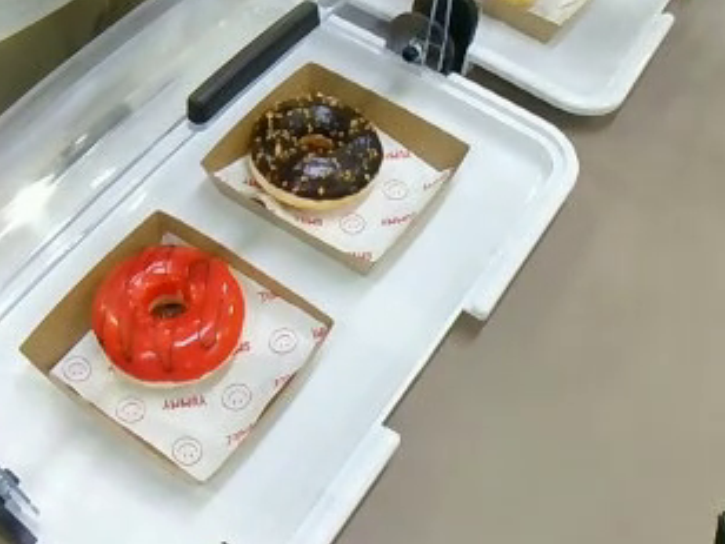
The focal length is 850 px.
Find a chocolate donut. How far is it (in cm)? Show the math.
Location: (316, 149)
Edges: (258, 125), (374, 183)
Span in pixels = √((374 - 258)² + (183 - 125)²) = 130 px
Physical span ≈ 9.0 cm
Distance = focal length × physical span / span in pixels = 850 × 9.0 / 130 = 58.8 cm
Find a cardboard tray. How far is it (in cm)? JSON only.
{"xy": [436, 147], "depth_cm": 60.7}
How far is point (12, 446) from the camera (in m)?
0.464
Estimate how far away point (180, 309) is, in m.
0.500
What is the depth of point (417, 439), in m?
0.512
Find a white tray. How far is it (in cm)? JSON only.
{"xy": [121, 526], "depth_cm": 45.1}
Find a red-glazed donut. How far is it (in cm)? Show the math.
Location: (168, 307)
Edges: (95, 314), (243, 314)
Span in pixels = 243 - 95 = 148 px
Physical span ≈ 8.9 cm
Distance = focal length × physical span / span in pixels = 850 × 8.9 / 148 = 51.1 cm
